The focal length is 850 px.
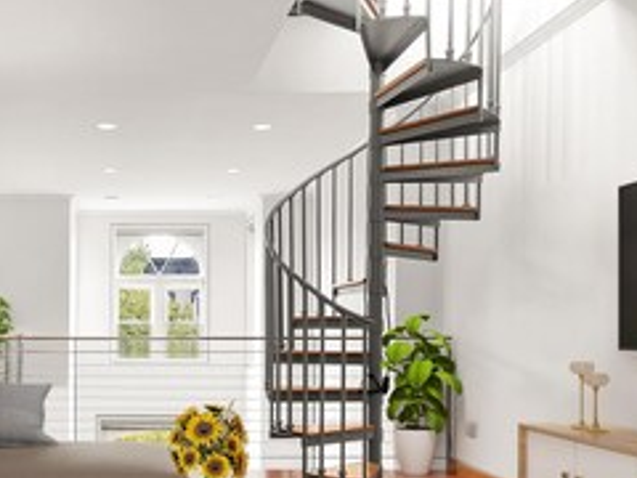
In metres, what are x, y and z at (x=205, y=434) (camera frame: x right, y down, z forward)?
(-0.34, 0.60, 2.55)

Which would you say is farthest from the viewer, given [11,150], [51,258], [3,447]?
[51,258]

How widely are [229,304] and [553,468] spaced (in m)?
6.87

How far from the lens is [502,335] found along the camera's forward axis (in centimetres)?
616

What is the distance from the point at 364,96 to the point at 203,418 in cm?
401

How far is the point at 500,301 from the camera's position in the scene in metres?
6.22

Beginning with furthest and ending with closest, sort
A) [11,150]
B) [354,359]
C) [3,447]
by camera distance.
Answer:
1. [11,150]
2. [354,359]
3. [3,447]

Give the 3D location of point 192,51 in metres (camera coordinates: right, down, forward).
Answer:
(-0.74, -1.06, 4.96)

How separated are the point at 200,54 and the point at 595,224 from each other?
2.36m

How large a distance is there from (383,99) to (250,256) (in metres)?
5.55

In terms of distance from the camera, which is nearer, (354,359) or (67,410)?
(354,359)

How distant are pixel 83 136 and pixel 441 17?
2.78m

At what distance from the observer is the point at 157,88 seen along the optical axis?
5.63m

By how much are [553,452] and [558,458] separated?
6 cm

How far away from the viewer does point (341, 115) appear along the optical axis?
6.76 m

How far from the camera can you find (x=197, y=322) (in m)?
10.8

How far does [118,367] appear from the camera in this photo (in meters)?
10.4

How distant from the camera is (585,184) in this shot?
5180 millimetres

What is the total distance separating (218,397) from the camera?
411 inches

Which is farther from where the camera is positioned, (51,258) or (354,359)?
(51,258)

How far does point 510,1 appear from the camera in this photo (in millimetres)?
6219

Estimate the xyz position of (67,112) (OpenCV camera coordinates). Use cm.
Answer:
(-181, -92, 605)

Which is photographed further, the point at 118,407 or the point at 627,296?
the point at 118,407
